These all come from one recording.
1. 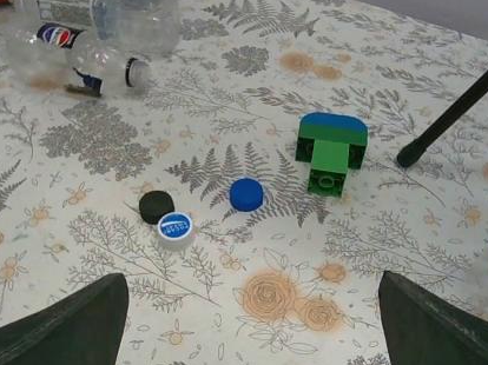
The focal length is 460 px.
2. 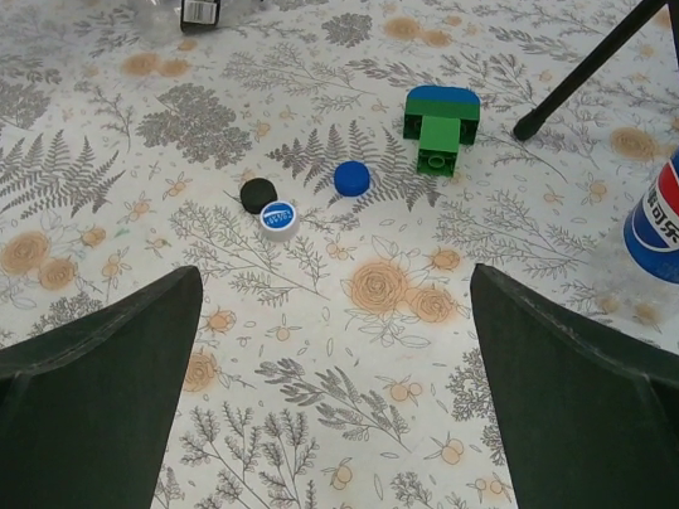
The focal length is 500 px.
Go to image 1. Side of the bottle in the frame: left.
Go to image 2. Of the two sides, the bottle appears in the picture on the right.
